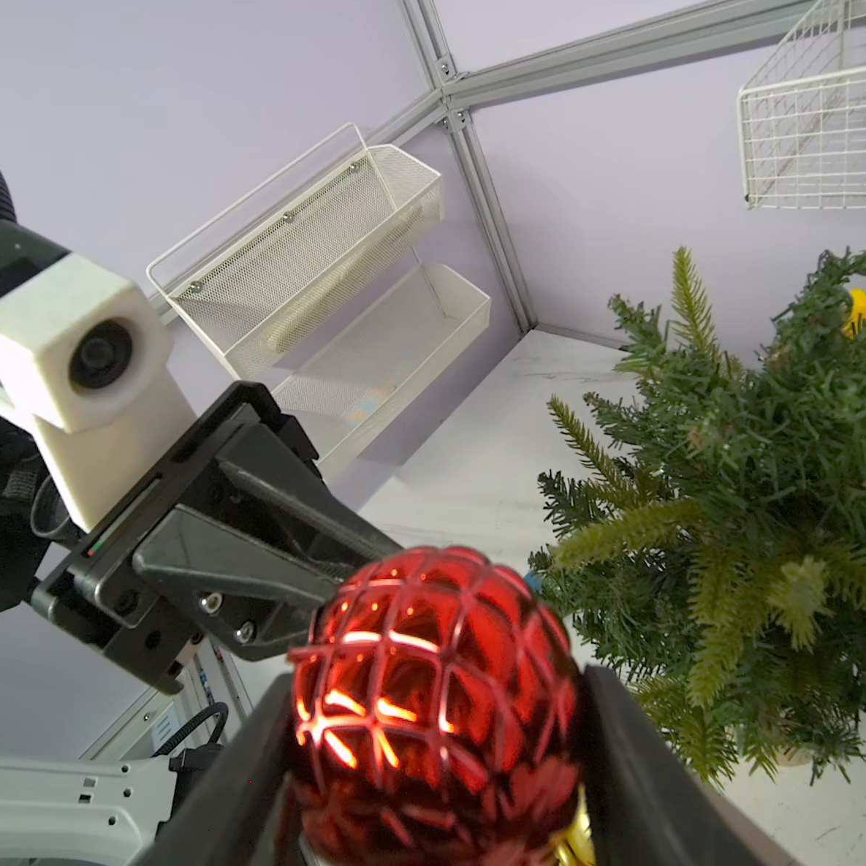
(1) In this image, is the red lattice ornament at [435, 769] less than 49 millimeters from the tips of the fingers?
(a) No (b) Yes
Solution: b
